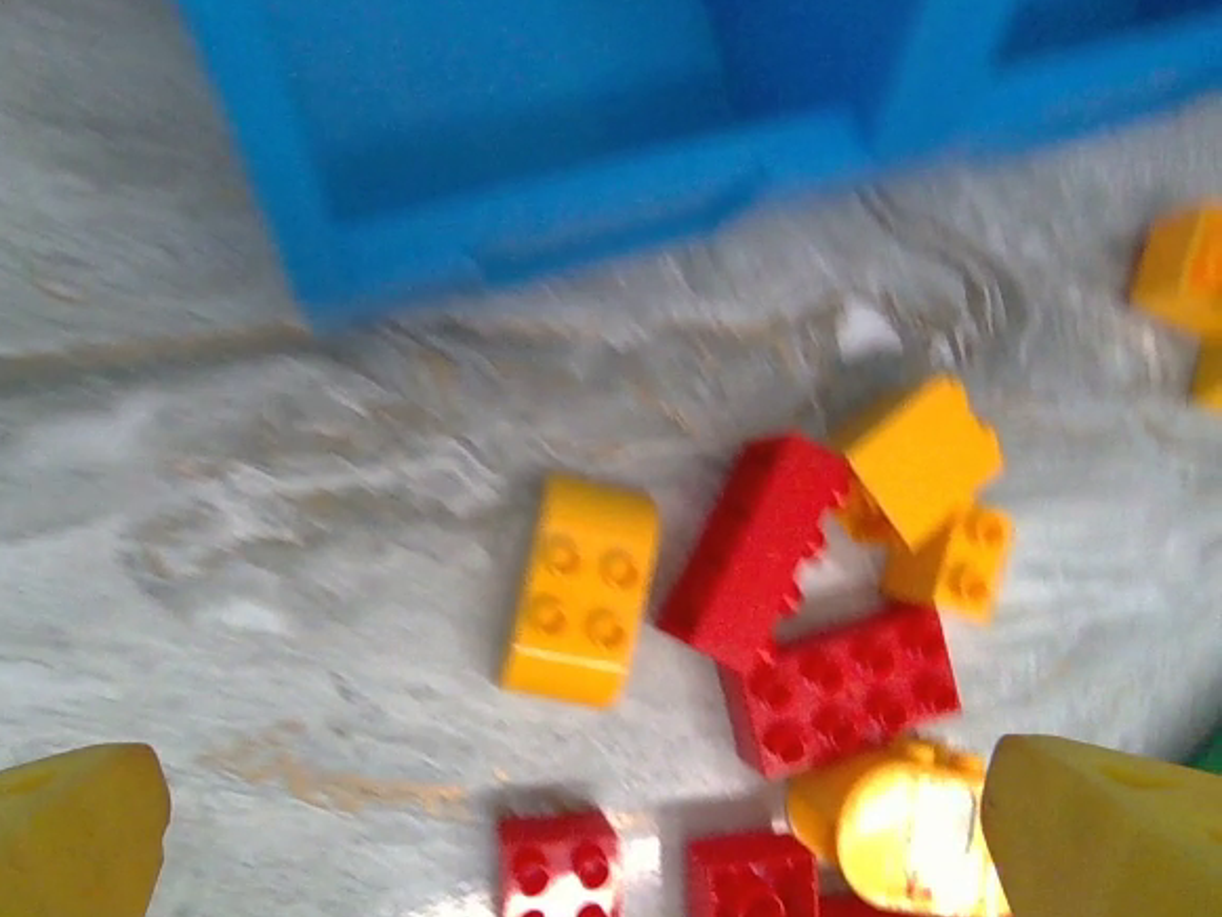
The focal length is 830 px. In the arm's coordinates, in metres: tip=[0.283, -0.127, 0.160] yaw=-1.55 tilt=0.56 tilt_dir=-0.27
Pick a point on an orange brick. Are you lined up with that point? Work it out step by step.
Orange brick: at (585, 585)
Spot straight below the gripper: (482, 642)
Gap right in the picture ≈ 0.026 m
Gap up in the picture ≈ 0.016 m
Picture right, in the arm's axes = (cos(yaw), sin(yaw)) = (cos(-1.55), sin(-1.55)) = (0.021, -1.000)
Picture up, in the arm's axes = (-sin(yaw), cos(yaw)) = (1.000, 0.021)
Move = gap right · picture right + gap up · picture up = 0.026 · (0.021, -1.000) + 0.016 · (1.000, 0.021) = (0.017, -0.026) m
Goal = tip + move = (0.283, -0.127) + (0.017, -0.026) = (0.300, -0.153) m
Length of the move = √(0.017² + (-0.026)²) = 0.031 m
Lined up (within 0.02 m)? 0.031 ≥ 0.02, so no
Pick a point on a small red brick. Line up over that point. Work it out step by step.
Small red brick: at (560, 882)
Spot straight below the gripper: (482, 642)
Gap right in the picture ≈ 0.020 m
Gap up in the picture ≈ -0.063 m
Picture right, in the arm's axes = (cos(yaw), sin(yaw)) = (cos(-1.55), sin(-1.55)) = (0.021, -1.000)
Picture up, in the arm's axes = (-sin(yaw), cos(yaw)) = (1.000, 0.021)
Move = gap right · picture right + gap up · picture up = 0.020 · (0.021, -1.000) + (-0.063) · (1.000, 0.021) = (-0.063, -0.021) m
Goal = tip + move = (0.283, -0.127) + (-0.063, -0.021) = (0.220, -0.148) m
Length of the move = √((-0.063)² + (-0.021)²) = 0.066 m
Lined up already (within 0.02 m)? 0.066 ≥ 0.02, so no
